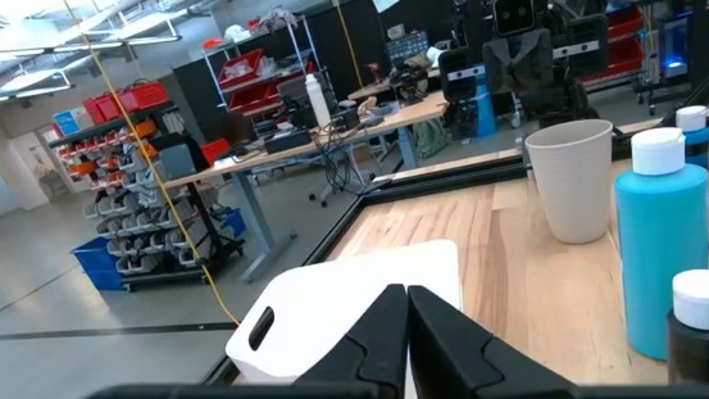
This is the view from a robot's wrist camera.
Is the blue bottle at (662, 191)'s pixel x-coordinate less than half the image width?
no
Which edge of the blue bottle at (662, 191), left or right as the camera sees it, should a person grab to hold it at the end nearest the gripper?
left
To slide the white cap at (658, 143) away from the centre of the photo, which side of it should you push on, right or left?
left
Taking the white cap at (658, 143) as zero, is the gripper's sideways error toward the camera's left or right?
left
